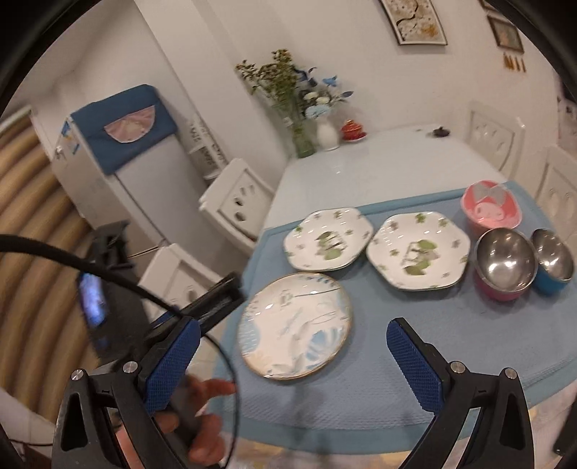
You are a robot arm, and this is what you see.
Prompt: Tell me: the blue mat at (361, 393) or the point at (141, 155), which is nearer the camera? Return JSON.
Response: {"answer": "blue mat at (361, 393)"}

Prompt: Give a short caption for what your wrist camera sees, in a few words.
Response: Plates and bowls on a dining table

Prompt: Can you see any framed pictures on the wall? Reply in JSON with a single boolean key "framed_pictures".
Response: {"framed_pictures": true}

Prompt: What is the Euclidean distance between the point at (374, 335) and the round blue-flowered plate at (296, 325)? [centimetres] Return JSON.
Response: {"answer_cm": 13.8}

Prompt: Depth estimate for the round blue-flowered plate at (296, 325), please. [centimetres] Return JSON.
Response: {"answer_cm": 38.2}

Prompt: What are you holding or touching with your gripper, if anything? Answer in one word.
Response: Nothing

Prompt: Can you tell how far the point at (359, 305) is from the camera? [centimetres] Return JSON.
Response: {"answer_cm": 37.3}

